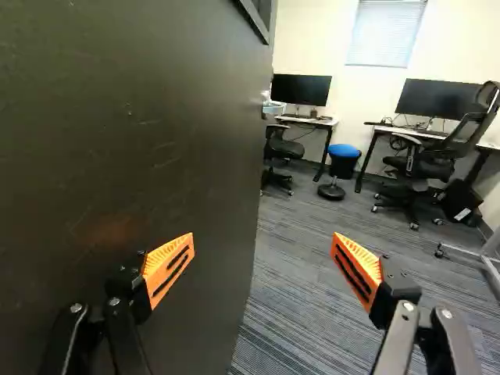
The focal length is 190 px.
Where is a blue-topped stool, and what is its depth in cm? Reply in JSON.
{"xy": [344, 155], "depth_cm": 187.1}
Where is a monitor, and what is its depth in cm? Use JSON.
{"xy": [294, 89], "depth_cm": 259.2}
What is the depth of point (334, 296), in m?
1.12
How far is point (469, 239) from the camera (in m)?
1.68
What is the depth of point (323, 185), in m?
2.30
